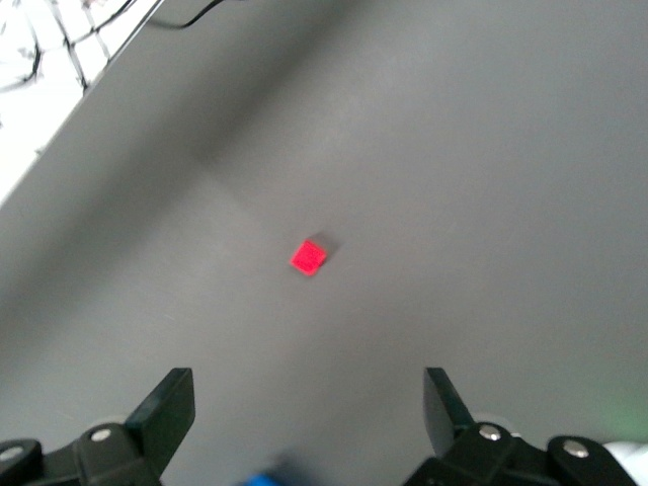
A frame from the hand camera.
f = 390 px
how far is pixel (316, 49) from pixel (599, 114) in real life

Estimated: 403 mm.

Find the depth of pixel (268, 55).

Its depth is about 541 mm.

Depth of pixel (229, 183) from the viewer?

I'd estimate 576 mm.

